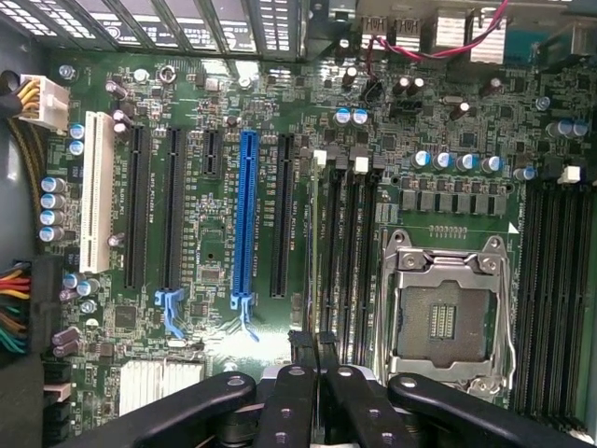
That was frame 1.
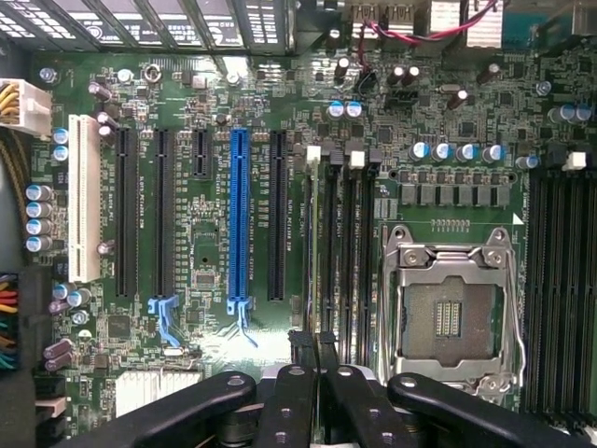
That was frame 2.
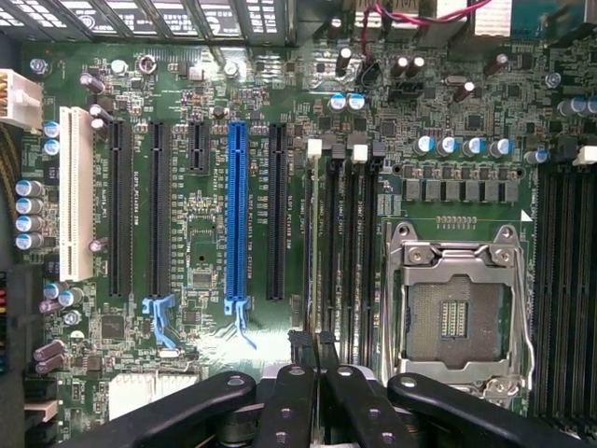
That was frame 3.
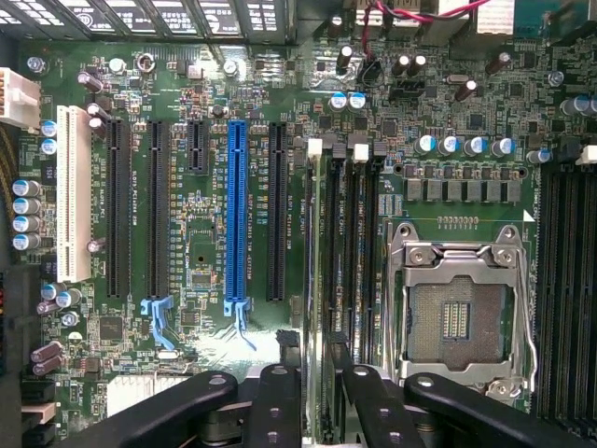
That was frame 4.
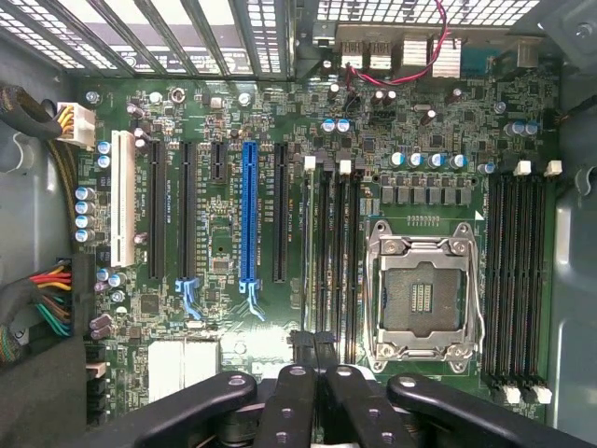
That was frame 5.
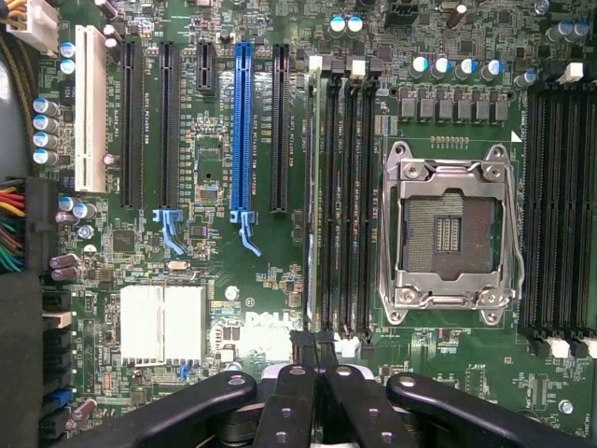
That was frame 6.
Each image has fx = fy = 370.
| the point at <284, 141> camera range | 20.3 cm. |
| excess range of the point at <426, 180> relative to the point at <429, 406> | 11.1 cm. |
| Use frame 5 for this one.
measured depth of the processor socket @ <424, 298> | 24.5 cm. |
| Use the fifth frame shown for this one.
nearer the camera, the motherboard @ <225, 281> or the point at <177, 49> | The point at <177, 49>. |
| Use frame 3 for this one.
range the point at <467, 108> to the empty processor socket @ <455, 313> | 11.0 cm. |
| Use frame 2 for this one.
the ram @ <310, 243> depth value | 20.1 cm. |
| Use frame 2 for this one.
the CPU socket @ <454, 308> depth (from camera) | 20.2 cm. |
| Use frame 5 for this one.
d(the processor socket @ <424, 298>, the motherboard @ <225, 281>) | 13.4 cm. |
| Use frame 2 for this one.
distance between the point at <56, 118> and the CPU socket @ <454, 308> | 24.1 cm. |
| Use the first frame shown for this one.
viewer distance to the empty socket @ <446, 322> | 21.0 cm. |
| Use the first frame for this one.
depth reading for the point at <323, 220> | 20.9 cm. |
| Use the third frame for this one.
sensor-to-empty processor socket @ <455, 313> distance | 19.5 cm. |
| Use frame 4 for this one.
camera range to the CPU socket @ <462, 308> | 19.3 cm. |
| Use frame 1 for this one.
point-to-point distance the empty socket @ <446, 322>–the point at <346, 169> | 10.6 cm. |
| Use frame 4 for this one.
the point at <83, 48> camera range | 18.8 cm. |
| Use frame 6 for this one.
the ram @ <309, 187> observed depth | 20.5 cm. |
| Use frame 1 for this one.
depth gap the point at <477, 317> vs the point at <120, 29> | 2.8 cm. |
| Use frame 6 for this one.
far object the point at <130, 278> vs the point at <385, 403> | The point at <130, 278>. |
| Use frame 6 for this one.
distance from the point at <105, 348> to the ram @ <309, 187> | 14.8 cm. |
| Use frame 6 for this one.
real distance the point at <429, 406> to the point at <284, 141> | 15.0 cm. |
